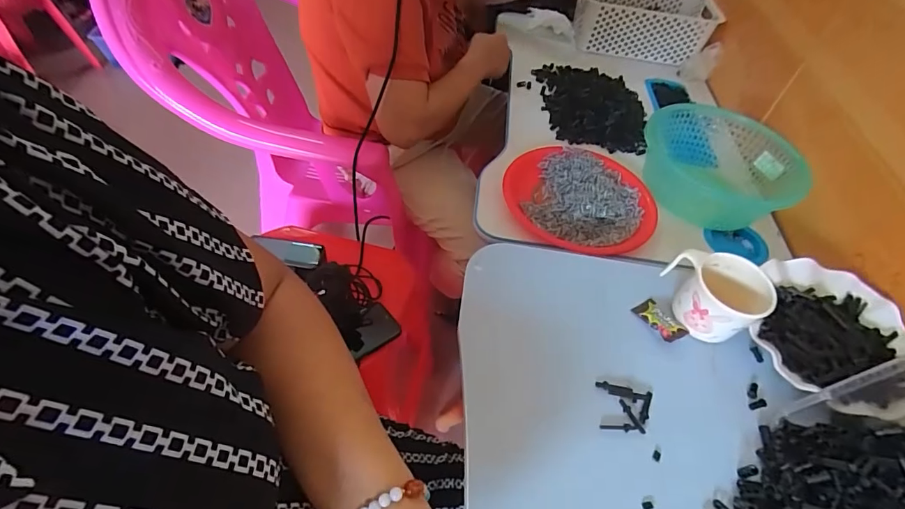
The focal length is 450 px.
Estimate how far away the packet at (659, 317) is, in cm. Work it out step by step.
Endpoints: (639, 303), (679, 339)
Physical size ≈ 5.7 cm
Size in the image = √((679 − 639)² + (339 − 303)²) = 54 px
Depth = focal length × physical size / size in the image = 450 × 5.7 / 54 = 47.5 cm
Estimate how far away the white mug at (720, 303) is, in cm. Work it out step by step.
Endpoints: (675, 318), (760, 268)
Physical size ≈ 10.4 cm
Size in the image = √((760 − 675)² + (318 − 268)²) = 99 px
Depth = focal length × physical size / size in the image = 450 × 10.4 / 99 = 47.3 cm
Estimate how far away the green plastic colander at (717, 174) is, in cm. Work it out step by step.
Endpoints: (642, 172), (811, 172)
Physical size ≈ 27.0 cm
Size in the image = 811 − 642 = 169 px
Depth = focal length × physical size / size in the image = 450 × 27.0 / 169 = 71.9 cm
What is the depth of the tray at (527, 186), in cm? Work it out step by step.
Endpoints: (502, 181), (658, 220)
Physical size ≈ 24.6 cm
Size in the image = √((658 − 502)² + (220 − 181)²) = 161 px
Depth = focal length × physical size / size in the image = 450 × 24.6 / 161 = 68.8 cm
